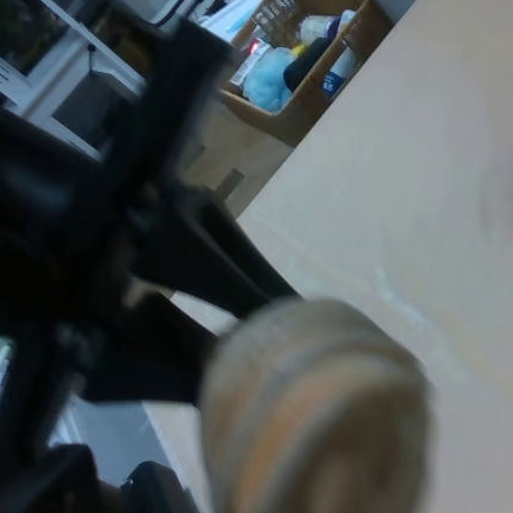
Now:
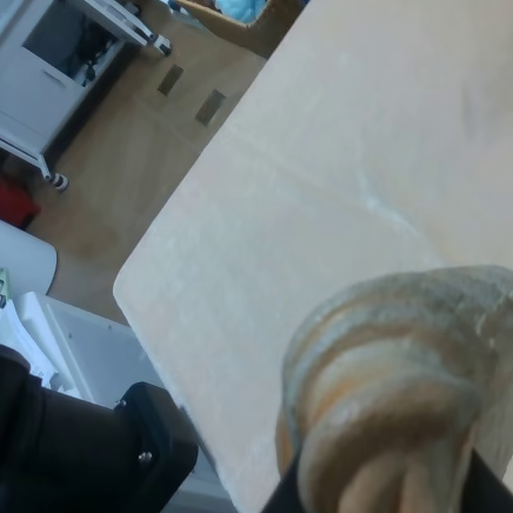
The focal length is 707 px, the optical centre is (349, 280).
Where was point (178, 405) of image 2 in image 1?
[183, 487]
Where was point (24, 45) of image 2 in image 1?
[53, 115]
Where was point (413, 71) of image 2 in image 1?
[432, 172]
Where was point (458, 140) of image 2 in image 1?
[474, 241]
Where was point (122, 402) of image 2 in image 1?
[129, 481]
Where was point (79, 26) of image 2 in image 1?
[108, 101]
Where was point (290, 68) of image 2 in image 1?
[313, 161]
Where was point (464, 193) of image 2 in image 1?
[478, 292]
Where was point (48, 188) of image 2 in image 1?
hidden
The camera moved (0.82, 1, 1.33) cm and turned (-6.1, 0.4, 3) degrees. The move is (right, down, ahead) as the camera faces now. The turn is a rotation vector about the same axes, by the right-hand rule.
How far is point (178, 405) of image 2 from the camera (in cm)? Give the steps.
Match in image 1: (183, 487)
Lens distortion: small
With the camera's turn undone = (183, 487) rotated by (6.1, -0.4, -3) degrees = (191, 416)
Disparity in x = 191 - 178 = 13 px
Pixels from centre = 191 - 349 = -158 px
Depth = (focal length · move right - pixels from centre · move ahead) / disparity = (707 · 0.82 - (-158) · 1.33) / 13 = (579.74 - (-210.14)) / 13 = 789.88 / 13 = 60.8 cm
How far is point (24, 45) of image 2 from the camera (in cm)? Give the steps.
Match in image 1: (53, 115)
Lens distortion: small
With the camera's turn undone = (53, 115) rotated by (6.1, -0.4, -3) degrees = (28, 49)
Disparity in x = 28 - 24 = 4 px, too small to triangulate
Depth by eye ≈ 301.0 cm
